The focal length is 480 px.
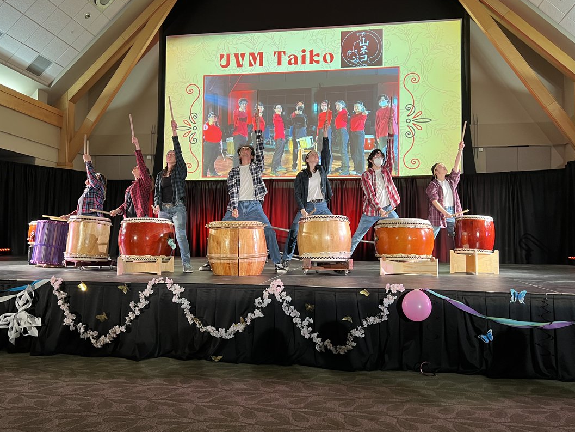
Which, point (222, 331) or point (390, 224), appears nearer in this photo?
point (222, 331)

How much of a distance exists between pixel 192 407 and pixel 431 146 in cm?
742

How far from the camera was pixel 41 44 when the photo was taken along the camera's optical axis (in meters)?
8.73

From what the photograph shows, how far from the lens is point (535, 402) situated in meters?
2.66

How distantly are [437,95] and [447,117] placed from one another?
44 cm

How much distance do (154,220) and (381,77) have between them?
19.4 feet

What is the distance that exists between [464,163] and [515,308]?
21.1 feet

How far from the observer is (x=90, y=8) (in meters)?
8.74

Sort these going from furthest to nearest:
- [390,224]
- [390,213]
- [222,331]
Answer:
[390,213]
[390,224]
[222,331]

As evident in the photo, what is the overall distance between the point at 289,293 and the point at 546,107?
7192mm

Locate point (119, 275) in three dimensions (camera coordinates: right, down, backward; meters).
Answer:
(-1.52, 0.54, -4.38)

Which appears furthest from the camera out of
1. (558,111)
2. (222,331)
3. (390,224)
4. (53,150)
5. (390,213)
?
(53,150)

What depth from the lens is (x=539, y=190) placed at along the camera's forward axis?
357 inches

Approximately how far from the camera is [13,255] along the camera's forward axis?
9.33m

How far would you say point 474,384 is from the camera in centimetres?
298

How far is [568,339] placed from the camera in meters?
3.10

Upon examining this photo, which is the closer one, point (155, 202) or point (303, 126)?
point (155, 202)

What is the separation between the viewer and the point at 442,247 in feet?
30.5

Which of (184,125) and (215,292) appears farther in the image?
(184,125)

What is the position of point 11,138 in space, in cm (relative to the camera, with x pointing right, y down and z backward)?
(-513, -145, -892)

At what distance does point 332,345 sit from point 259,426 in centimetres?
114

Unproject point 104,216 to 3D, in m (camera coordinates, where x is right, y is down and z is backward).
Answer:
(-3.72, 0.00, -9.77)

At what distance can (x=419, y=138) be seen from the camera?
8892 mm
